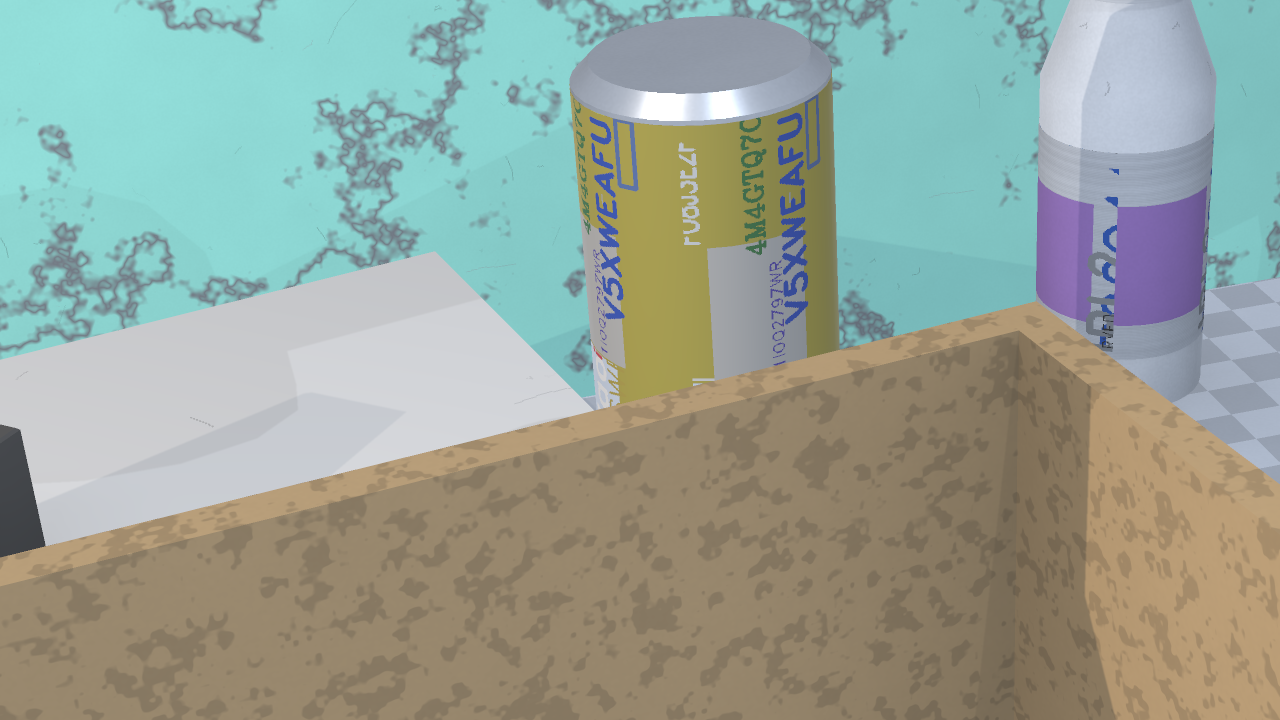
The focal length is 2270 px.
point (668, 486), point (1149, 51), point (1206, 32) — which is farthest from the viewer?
point (1206, 32)

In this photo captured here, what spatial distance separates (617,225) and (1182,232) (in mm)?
182

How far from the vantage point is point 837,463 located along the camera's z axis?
0.262m

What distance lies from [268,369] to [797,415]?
40.4 cm

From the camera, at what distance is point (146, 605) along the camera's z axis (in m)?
0.236

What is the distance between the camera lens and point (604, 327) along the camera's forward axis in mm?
471

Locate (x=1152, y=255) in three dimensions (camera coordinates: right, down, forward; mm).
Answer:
(128, -26, 569)

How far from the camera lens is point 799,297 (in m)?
0.461

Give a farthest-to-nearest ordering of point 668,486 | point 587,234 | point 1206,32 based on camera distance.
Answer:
point 1206,32 > point 587,234 > point 668,486

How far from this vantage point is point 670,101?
0.438 m

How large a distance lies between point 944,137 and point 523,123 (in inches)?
6.18

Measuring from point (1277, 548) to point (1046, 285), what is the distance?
37.1 centimetres

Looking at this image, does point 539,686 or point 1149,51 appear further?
point 1149,51

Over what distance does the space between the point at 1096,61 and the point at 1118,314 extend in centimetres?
6.6

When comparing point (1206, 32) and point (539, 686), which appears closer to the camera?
point (539, 686)

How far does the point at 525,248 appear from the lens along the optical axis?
2.655 feet

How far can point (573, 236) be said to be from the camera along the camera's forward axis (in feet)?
2.663

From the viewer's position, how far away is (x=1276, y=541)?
0.222 meters

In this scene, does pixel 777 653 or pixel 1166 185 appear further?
pixel 1166 185

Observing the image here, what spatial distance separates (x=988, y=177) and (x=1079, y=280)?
0.881 feet

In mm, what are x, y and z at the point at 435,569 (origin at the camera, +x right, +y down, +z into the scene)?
(-22, 23, 247)

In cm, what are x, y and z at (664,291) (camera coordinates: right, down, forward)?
(0.5, -1.4, 45.5)

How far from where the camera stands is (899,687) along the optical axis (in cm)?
27.9
